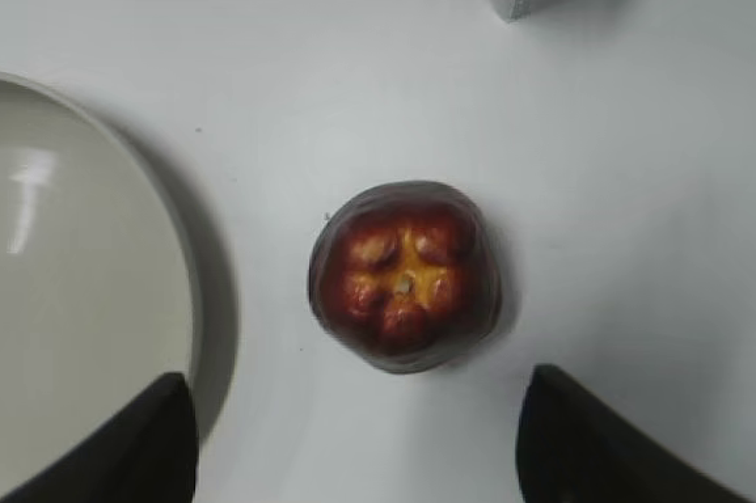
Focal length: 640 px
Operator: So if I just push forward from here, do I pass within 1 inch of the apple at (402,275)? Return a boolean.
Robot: true
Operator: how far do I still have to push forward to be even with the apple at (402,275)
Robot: 3.1 inches
